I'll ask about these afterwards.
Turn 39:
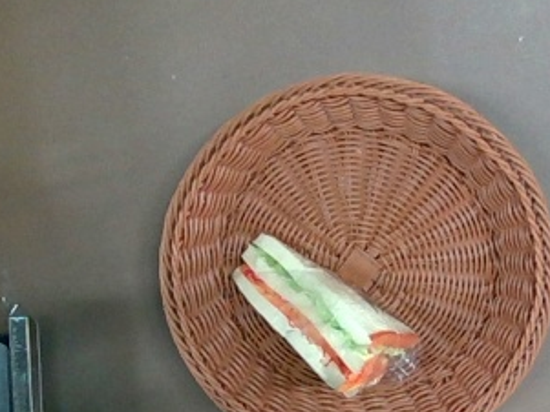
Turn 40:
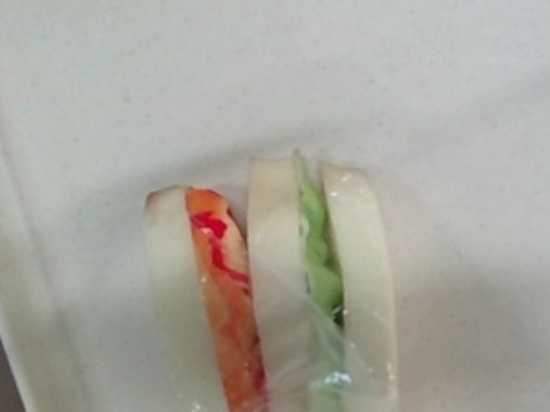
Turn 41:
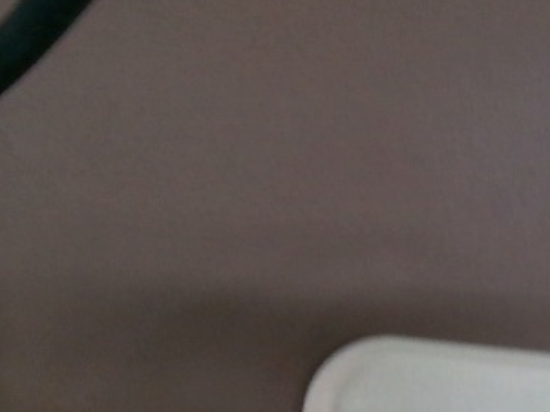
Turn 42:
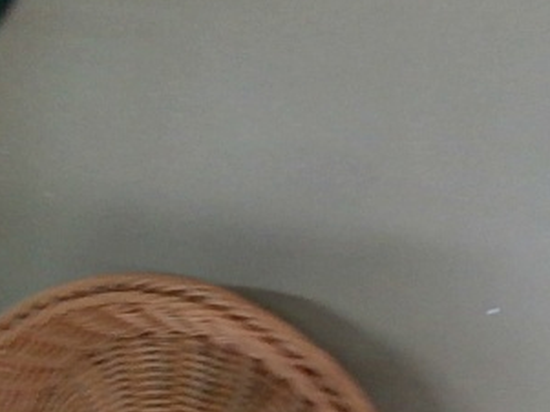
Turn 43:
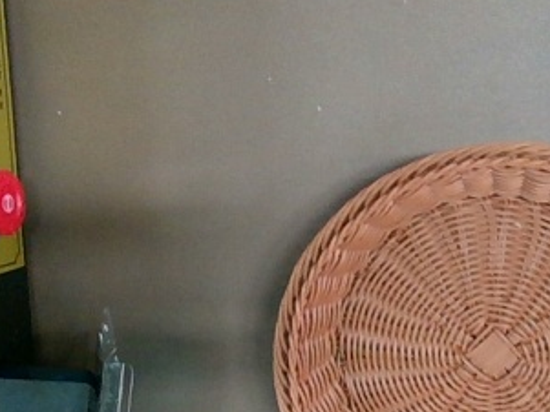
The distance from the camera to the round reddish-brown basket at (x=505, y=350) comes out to forty-seven centimetres.
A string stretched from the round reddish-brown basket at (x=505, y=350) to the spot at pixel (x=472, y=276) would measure six centimetres.
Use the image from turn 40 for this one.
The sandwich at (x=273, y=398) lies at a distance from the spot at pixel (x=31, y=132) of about ten centimetres.
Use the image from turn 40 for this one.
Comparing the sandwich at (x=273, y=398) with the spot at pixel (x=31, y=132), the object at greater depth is the spot at pixel (x=31, y=132).
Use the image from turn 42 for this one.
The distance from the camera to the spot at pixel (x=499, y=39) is thirty-six centimetres.
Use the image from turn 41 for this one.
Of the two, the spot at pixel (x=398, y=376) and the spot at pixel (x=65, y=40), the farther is the spot at pixel (x=65, y=40).
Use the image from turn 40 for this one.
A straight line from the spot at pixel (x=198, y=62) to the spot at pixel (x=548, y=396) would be twelve centimetres long.
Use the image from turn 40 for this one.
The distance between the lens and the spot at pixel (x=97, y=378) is twenty centimetres.
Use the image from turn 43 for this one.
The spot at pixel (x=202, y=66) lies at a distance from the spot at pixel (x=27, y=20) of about twelve centimetres.
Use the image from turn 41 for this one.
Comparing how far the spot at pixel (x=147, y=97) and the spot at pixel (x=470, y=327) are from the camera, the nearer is the spot at pixel (x=470, y=327).
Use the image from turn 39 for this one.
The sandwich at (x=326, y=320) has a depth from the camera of forty-eight centimetres.
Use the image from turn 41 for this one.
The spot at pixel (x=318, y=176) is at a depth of twenty-eight centimetres.
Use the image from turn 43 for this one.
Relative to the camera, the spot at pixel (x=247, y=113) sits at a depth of fifty centimetres.
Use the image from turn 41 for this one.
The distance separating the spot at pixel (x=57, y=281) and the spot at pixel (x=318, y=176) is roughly twelve centimetres.
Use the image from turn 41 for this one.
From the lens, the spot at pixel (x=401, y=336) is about twenty-seven centimetres away.
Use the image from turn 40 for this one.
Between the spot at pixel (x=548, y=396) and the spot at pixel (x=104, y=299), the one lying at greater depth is the spot at pixel (x=104, y=299).
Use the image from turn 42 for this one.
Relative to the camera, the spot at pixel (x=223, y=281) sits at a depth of forty centimetres.
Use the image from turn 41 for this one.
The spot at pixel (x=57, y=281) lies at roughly thirty-one centimetres from the camera.
